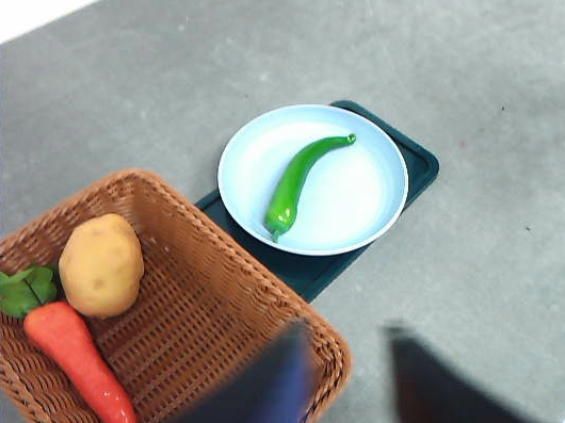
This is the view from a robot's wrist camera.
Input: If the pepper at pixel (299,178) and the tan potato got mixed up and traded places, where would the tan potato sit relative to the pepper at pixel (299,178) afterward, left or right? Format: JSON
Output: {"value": "right"}
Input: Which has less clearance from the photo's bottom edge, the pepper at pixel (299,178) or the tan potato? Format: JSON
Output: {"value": "the tan potato"}
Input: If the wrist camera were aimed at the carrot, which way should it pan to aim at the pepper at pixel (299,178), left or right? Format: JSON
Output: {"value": "right"}
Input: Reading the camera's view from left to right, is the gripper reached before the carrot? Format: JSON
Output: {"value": "no"}
